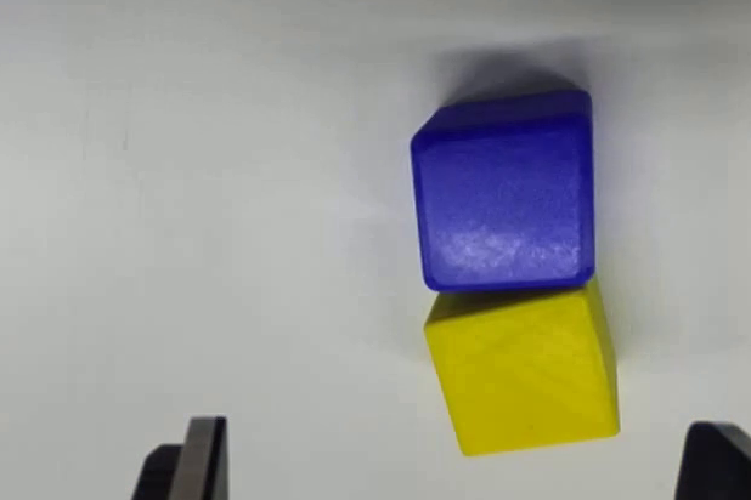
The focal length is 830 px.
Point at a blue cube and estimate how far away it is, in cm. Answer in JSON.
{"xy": [502, 148], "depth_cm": 22.7}
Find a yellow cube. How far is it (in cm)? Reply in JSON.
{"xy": [519, 342], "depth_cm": 25.0}
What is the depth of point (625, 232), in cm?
27.7
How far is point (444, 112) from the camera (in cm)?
26.4
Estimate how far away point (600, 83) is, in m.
0.26
